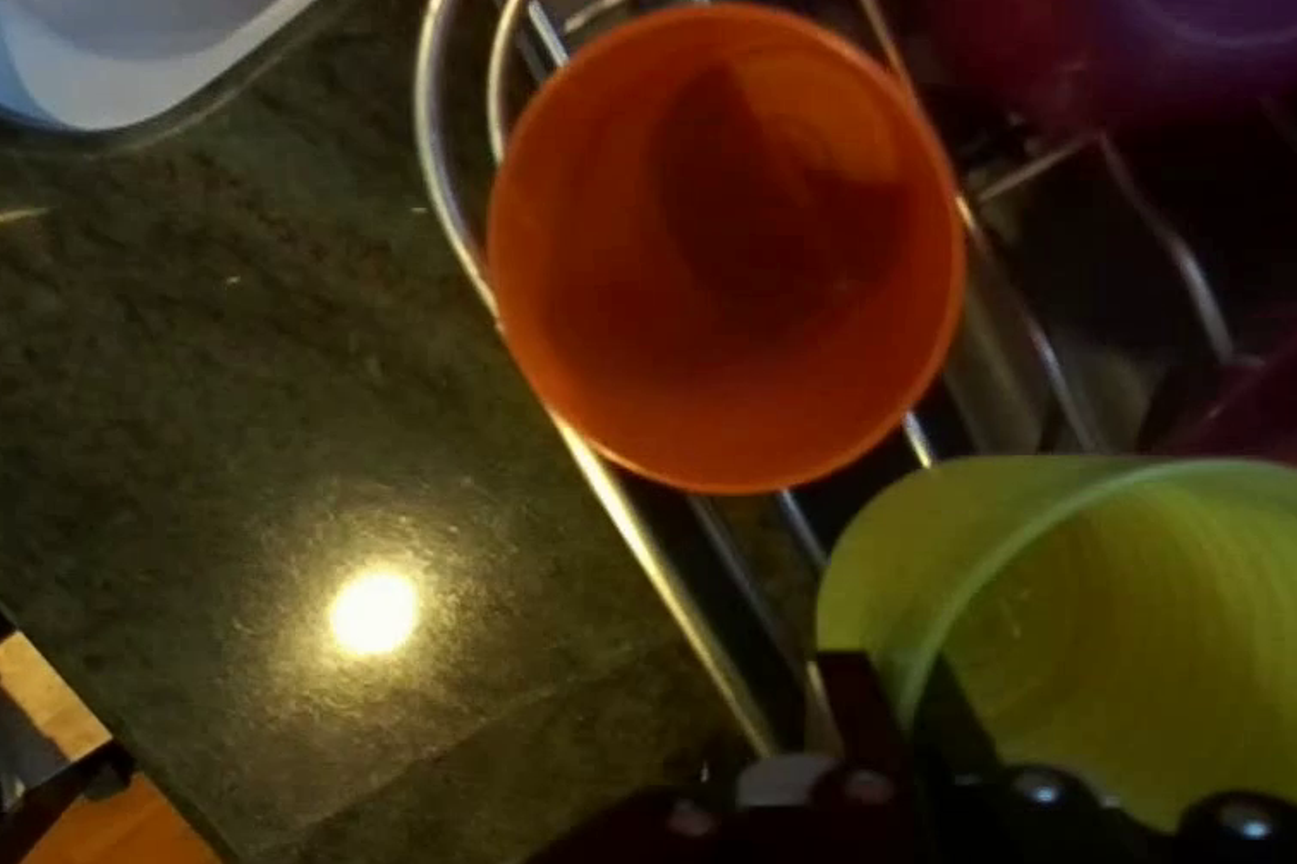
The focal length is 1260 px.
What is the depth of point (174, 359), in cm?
36.2
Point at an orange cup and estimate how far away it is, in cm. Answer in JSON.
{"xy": [724, 246], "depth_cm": 26.6}
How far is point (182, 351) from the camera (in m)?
0.360
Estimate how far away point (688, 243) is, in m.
0.265
